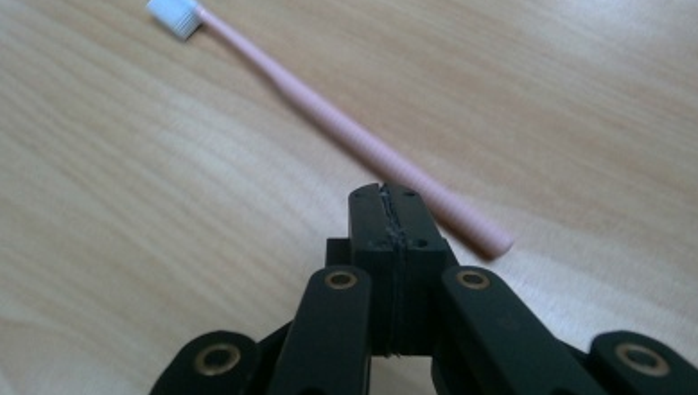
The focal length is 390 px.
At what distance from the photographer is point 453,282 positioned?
73mm

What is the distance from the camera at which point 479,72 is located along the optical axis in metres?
0.158

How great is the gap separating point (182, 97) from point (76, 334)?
0.323 feet

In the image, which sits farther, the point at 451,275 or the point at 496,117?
the point at 496,117

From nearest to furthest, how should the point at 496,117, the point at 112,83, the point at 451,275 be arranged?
the point at 451,275 < the point at 496,117 < the point at 112,83

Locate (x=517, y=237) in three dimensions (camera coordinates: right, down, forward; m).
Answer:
(0.058, 0.014, 0.133)

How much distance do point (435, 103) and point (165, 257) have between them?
11.8 cm

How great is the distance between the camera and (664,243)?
129 mm

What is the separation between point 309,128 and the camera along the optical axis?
0.155 m

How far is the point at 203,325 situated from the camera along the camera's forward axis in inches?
5.16

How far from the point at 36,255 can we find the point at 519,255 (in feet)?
0.577

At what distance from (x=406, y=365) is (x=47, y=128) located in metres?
0.174

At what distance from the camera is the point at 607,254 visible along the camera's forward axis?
0.423ft

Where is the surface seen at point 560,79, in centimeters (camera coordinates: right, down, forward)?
(8.4, -4.7, 15.4)

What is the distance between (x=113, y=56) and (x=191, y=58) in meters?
0.038

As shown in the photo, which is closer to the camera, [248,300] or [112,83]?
[248,300]

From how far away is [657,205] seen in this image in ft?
0.438

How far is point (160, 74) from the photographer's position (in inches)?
6.72

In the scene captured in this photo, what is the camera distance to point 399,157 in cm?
14.6

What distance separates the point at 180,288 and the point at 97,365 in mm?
36

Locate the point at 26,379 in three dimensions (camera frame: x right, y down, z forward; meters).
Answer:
(-0.108, 0.061, 0.130)

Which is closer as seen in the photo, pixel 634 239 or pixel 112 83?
pixel 634 239

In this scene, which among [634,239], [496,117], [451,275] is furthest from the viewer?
[496,117]
